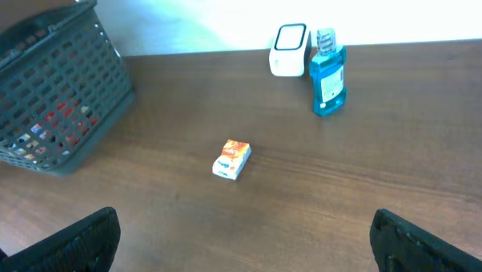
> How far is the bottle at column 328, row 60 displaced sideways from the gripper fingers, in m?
0.148 m to the right.
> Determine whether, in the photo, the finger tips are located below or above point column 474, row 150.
In the photo, the finger tips are below point column 474, row 150.
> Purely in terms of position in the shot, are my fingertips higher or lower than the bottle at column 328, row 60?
In the shot, the fingertips appear lower than the bottle at column 328, row 60.
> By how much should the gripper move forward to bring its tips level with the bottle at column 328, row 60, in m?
Estimated 0.397 m.
